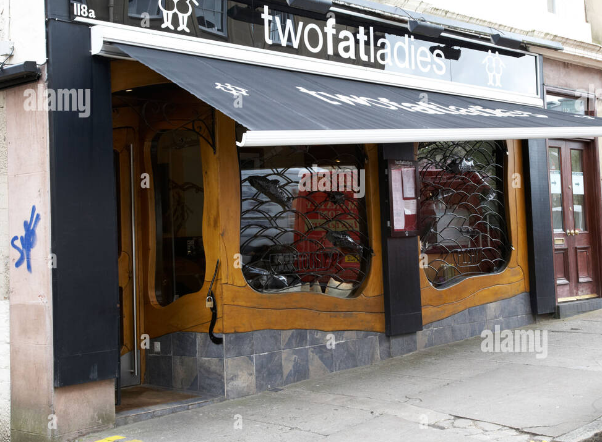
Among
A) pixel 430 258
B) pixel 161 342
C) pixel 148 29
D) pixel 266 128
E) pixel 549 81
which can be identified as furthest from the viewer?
pixel 549 81

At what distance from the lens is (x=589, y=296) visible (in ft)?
39.4

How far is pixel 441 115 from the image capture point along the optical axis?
24.7ft

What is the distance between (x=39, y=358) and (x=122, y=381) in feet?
5.97

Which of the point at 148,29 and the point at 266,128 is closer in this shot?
the point at 266,128

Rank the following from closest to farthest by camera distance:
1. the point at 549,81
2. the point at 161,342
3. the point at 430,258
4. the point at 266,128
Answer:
the point at 266,128 → the point at 161,342 → the point at 430,258 → the point at 549,81

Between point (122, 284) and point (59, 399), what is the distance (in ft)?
6.81

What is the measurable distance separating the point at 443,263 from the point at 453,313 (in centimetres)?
65

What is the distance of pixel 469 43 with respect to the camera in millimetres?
9975

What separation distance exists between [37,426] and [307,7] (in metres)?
4.66

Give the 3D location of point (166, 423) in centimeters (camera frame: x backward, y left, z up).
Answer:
(-653, 112, -169)

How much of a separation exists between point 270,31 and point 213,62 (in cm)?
94

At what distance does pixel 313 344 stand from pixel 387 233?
5.39ft

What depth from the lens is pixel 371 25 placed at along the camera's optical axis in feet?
28.7

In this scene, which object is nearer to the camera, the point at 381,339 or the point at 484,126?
the point at 484,126

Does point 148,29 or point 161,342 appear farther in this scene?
point 161,342

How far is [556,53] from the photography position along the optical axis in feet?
37.6

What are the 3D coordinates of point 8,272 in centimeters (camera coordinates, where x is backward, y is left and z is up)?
(-651, 242, -43)

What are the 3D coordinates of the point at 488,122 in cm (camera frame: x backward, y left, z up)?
(-761, -187, 98)

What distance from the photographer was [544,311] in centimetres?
1097

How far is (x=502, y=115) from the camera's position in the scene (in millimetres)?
8372

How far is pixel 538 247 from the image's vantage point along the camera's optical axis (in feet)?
35.7

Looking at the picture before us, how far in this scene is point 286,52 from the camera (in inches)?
306
